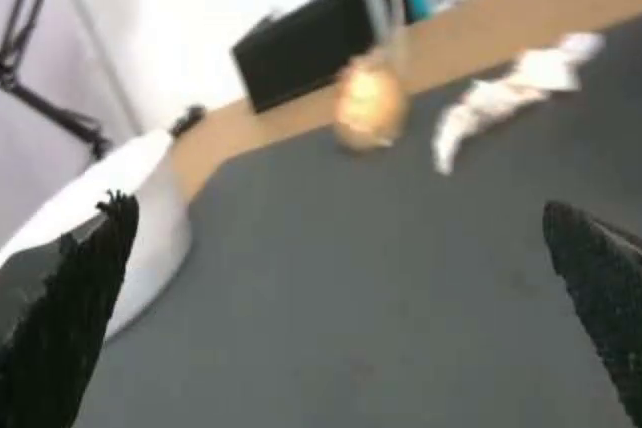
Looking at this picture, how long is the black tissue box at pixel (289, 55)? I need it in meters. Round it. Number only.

0.21

